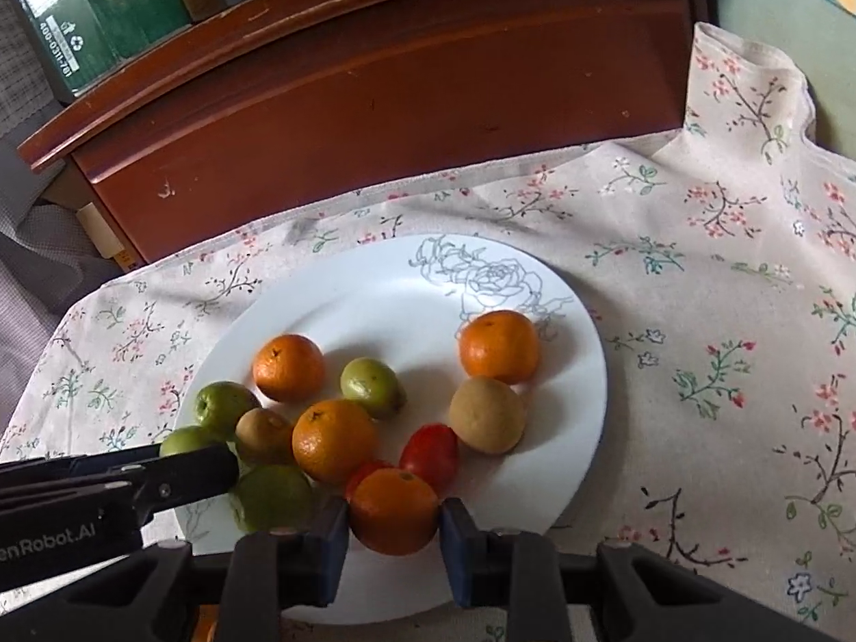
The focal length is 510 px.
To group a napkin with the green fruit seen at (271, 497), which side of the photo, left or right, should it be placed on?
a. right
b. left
b.
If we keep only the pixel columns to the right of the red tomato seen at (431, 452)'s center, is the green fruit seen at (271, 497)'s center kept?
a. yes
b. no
b.
